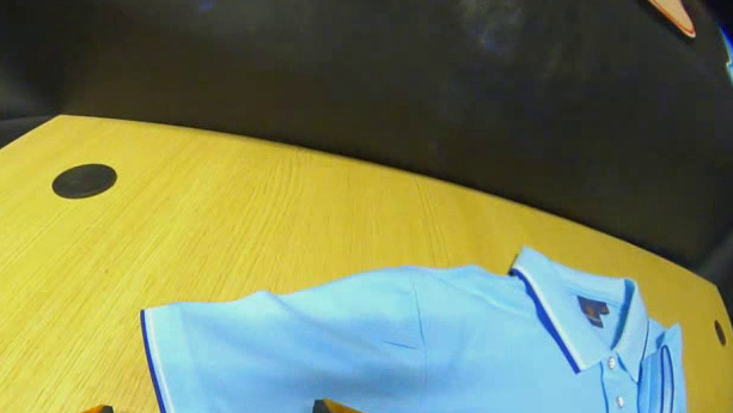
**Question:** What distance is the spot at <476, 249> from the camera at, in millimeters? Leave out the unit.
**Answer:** 275

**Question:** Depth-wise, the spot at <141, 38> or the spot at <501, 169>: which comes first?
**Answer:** spot at <141, 38>

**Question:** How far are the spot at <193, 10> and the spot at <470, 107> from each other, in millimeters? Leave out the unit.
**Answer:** 245

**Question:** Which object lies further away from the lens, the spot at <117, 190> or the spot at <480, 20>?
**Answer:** spot at <480, 20>

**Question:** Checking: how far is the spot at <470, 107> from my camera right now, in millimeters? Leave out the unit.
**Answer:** 322

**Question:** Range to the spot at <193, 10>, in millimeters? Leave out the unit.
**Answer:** 252

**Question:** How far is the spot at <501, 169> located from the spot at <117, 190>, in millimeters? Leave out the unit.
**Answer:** 335

